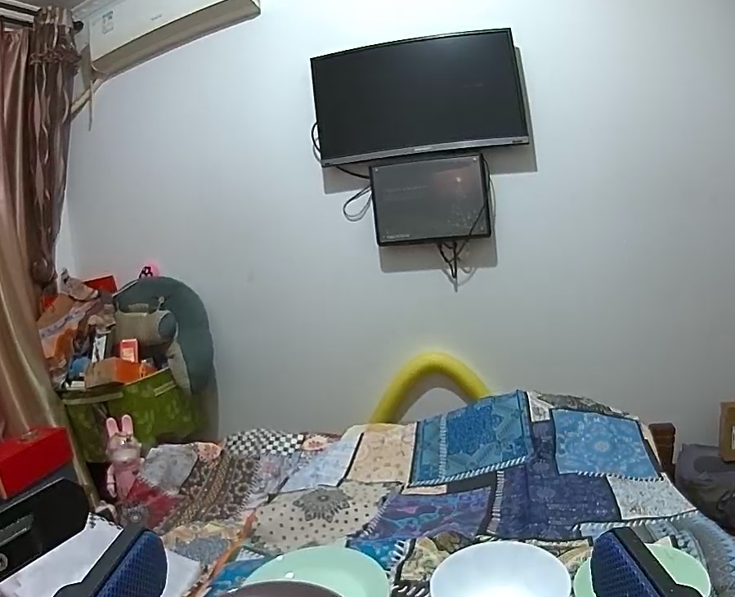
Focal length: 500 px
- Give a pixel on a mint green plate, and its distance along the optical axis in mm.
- (322, 572), 550 millimetres
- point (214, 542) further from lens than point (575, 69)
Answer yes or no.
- No.
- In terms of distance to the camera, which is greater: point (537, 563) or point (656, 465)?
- Point (656, 465).
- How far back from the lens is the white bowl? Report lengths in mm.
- 468 millimetres.
